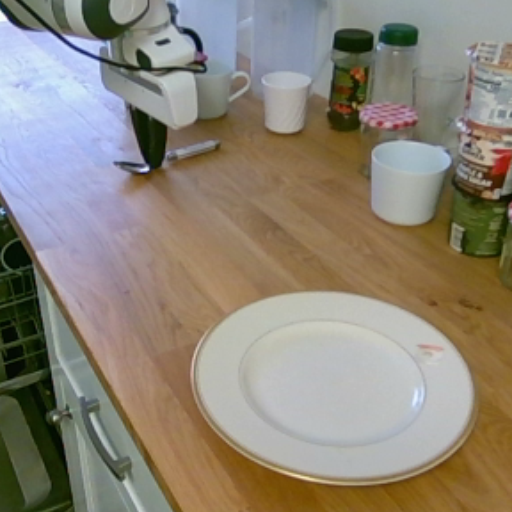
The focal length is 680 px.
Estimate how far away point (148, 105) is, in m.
0.948
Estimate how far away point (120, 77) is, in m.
0.985
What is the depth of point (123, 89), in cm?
99.1
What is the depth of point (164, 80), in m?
0.877
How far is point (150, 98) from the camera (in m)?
0.935
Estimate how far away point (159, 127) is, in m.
0.975
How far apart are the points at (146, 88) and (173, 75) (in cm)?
6.3
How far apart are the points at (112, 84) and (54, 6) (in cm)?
22.4
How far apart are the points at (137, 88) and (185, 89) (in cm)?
9.3
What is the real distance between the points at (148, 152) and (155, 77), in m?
0.177
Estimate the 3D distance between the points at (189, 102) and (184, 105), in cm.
0.9
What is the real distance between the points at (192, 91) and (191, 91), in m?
0.003
